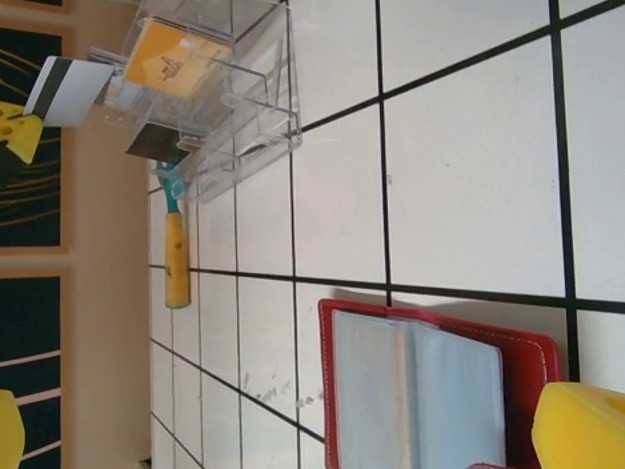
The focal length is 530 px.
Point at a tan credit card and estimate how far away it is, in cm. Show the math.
Pixel: (172, 57)
Edge pixels: (136, 46), (210, 73)
Size in pixels = √((210 − 136)² + (73 − 46)²) = 79 px
True size ≈ 5.2 cm
Depth = focal length × true size ÷ size in pixels = 530 × 5.2 ÷ 79 = 34.9 cm
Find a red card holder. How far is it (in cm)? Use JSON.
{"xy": [529, 355], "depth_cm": 18.2}
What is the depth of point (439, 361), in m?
0.23
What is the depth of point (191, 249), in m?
0.56
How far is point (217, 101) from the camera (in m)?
0.41
